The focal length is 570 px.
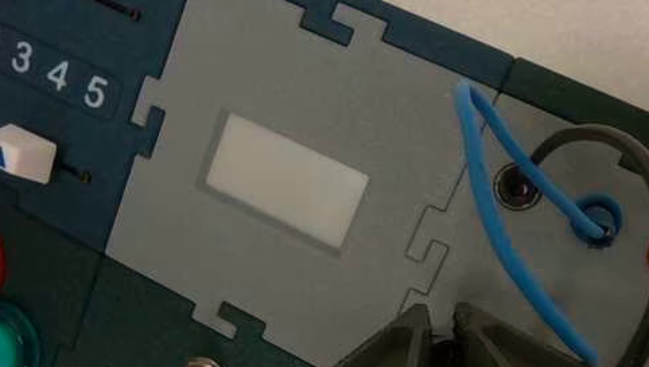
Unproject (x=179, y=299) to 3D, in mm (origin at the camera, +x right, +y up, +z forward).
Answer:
(-46, -38, 193)

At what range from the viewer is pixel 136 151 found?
195 millimetres

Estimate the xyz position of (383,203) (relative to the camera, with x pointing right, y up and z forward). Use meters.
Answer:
(0.018, -0.006, 0.167)

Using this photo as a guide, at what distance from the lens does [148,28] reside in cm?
19.1

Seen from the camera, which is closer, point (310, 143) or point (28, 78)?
point (310, 143)

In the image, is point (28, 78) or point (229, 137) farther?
point (28, 78)

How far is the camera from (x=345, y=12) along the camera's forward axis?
16.9 centimetres

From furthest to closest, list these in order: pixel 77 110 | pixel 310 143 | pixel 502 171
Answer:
pixel 77 110, pixel 310 143, pixel 502 171

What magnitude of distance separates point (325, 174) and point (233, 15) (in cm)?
5.5

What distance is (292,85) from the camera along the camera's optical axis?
0.17m

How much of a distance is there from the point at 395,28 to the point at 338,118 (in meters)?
0.03

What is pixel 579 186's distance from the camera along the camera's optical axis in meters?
0.15

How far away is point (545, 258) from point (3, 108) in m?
0.18

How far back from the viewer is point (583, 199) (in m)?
0.15

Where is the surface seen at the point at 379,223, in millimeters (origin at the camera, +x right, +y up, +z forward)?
(16, -12, 168)

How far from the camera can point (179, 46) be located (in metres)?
0.19

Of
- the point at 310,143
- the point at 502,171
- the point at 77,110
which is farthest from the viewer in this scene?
the point at 77,110

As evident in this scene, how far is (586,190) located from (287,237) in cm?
8.9

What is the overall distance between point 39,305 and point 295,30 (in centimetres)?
13.2

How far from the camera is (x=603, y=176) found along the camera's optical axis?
0.14m

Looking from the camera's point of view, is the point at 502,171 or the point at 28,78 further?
the point at 28,78

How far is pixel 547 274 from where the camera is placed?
15.2cm
